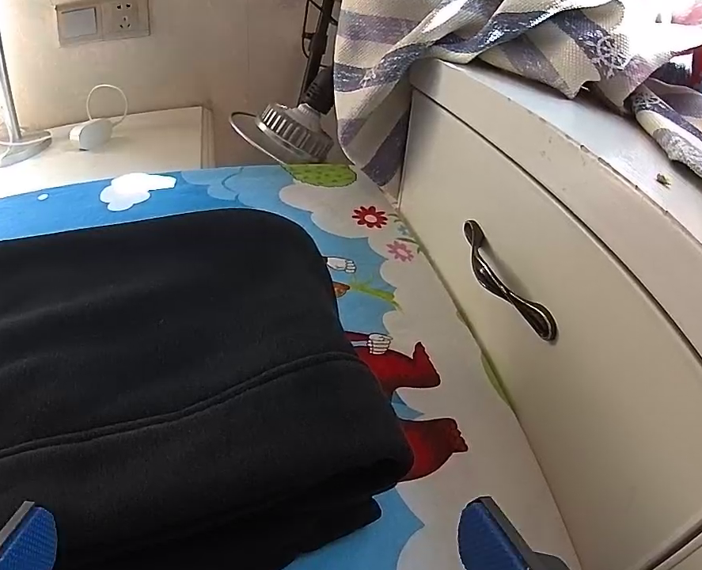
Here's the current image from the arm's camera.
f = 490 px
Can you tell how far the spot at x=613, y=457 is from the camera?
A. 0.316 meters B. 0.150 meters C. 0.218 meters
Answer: C
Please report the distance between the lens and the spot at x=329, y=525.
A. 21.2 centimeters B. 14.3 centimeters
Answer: A
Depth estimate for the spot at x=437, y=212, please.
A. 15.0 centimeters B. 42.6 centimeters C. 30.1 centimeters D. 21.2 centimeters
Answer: B
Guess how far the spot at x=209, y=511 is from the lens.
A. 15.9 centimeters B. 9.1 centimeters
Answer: A
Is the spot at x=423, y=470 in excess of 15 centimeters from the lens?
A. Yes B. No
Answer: A
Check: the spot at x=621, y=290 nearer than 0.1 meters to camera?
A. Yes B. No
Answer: B
